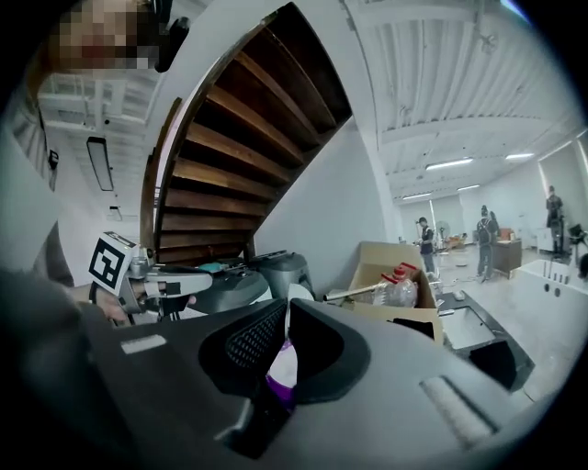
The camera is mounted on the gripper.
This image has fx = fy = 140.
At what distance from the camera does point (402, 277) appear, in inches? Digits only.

23.1

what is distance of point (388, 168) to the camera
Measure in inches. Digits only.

103.3

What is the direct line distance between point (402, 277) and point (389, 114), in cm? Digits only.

189.7

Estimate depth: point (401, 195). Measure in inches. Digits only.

153.2

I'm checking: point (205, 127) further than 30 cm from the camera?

yes

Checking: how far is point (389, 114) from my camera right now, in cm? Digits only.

120.4

